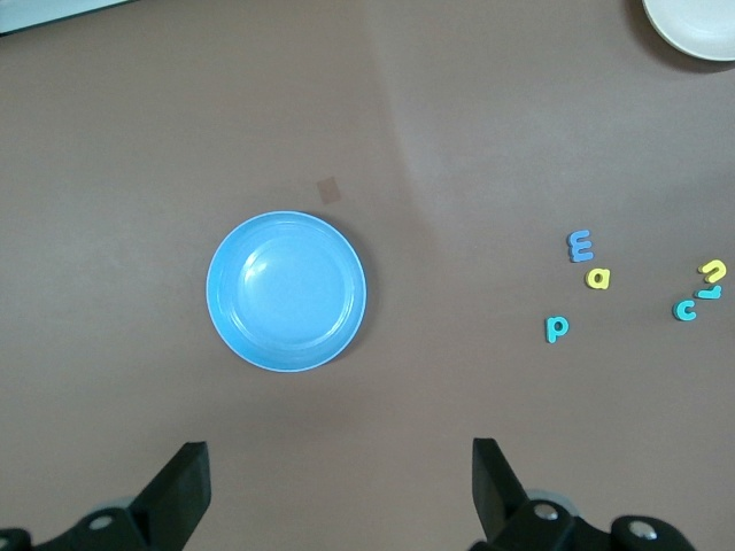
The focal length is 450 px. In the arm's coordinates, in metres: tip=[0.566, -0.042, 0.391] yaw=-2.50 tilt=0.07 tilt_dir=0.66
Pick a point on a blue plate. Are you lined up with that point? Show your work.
Blue plate: pixel (287, 292)
Spot straight below the gripper: (386, 301)
Offset right in the image ~ -0.125 m
Offset up in the image ~ 0.013 m
Image right, in the arm's axes = (cos(yaw), sin(yaw)) = (cos(-2.50), sin(-2.50)) = (-0.801, -0.598)
Image up, in the arm's axes = (-sin(yaw), cos(yaw)) = (0.598, -0.801)
Move = offset right * image right + offset up * image up = -0.125 * (-0.801, -0.598) + 0.013 * (0.598, -0.801) = (0.108, 0.064) m
New position = tip + move = (0.566, -0.042) + (0.108, 0.064) = (0.674, 0.022) m
Distance to move = sqrt(0.108**2 + 0.064**2) = 0.126 m
Lined up (within 0.02 m)? 0.126 >= 0.02, so no
